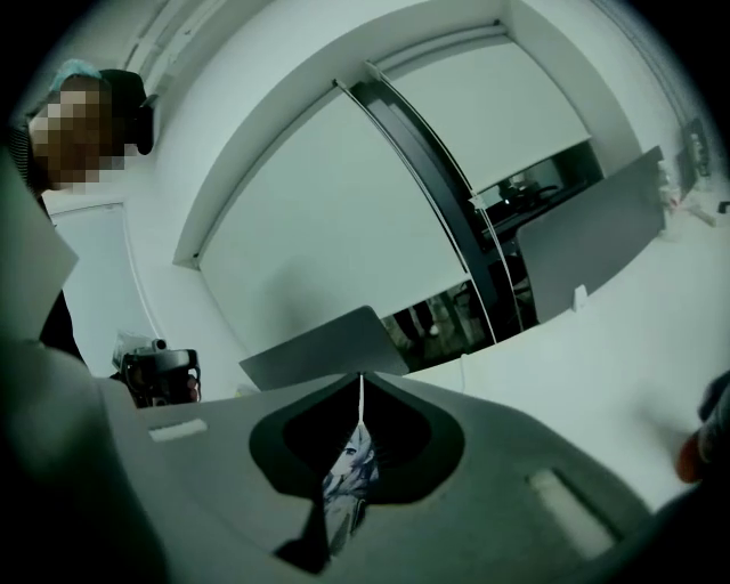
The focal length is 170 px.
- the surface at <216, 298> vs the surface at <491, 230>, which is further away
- The surface at <216, 298>
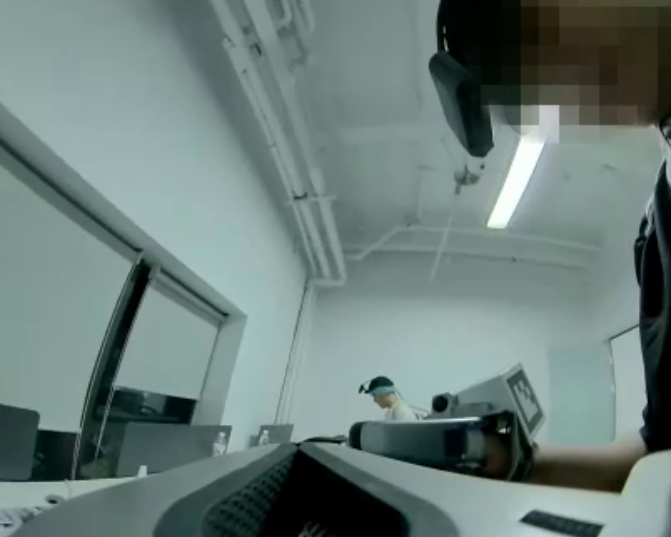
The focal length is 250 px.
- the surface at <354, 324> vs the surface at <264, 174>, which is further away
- The surface at <354, 324>
